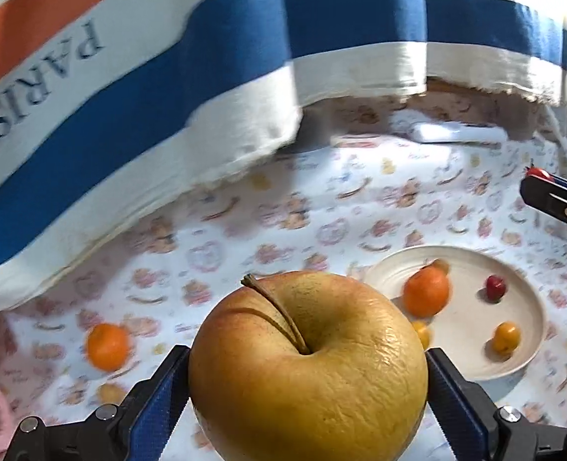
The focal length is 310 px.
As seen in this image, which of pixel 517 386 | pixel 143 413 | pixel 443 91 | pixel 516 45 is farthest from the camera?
pixel 443 91

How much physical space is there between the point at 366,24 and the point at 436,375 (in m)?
0.243

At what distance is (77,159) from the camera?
193mm

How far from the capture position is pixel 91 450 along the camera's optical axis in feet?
0.157

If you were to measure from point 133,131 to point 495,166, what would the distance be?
0.416m

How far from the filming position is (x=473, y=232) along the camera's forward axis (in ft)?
1.233

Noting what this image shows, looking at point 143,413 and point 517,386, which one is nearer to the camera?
point 143,413

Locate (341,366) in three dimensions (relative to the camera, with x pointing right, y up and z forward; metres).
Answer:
(0.016, -0.037, 0.077)

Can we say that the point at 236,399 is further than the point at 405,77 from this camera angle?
No

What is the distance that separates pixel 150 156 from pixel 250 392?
0.193m

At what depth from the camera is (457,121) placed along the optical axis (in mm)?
412

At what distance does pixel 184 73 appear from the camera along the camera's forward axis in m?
0.179

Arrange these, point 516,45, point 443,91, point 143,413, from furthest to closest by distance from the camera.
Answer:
point 443,91 → point 516,45 → point 143,413

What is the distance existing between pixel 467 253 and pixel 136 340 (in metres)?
0.394

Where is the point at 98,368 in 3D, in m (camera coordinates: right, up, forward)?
(-0.188, -0.130, 0.241)

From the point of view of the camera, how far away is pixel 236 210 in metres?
0.285

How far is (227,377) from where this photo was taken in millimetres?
80

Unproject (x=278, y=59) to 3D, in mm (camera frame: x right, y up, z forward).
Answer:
(-5, 110, 174)

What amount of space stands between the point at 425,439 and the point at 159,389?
0.189 meters

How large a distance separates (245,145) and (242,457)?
0.161m

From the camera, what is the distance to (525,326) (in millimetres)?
219

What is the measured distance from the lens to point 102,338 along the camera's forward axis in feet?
0.812

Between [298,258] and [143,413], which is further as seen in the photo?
[298,258]
